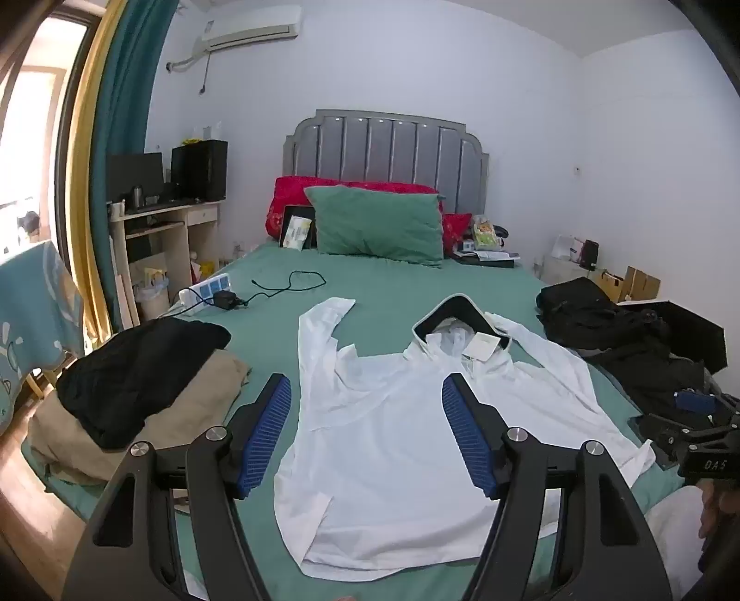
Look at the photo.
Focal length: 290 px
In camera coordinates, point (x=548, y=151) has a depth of 1.75 meters.
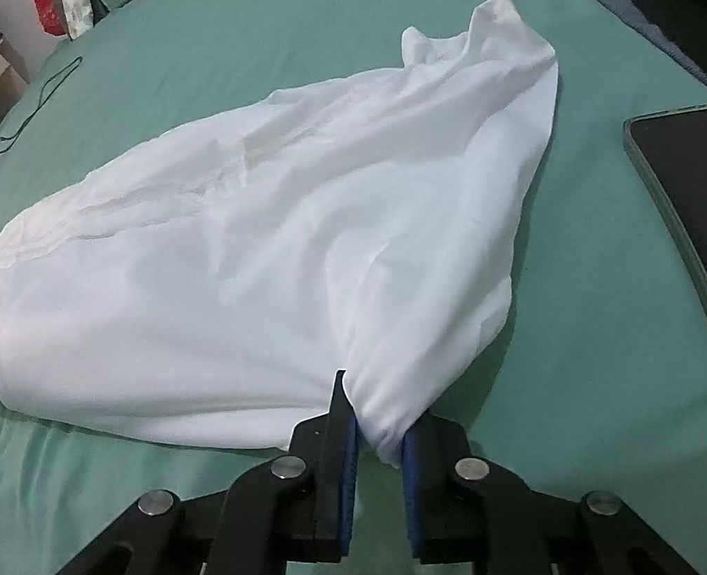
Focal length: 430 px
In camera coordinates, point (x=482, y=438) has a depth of 0.12 meters.
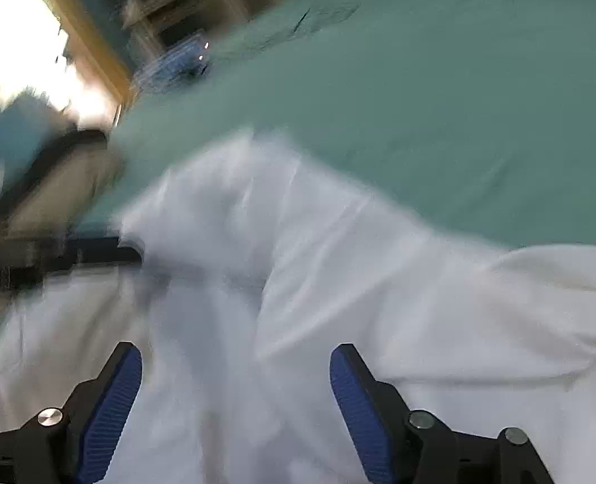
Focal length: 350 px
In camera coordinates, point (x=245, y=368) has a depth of 0.17 meters.
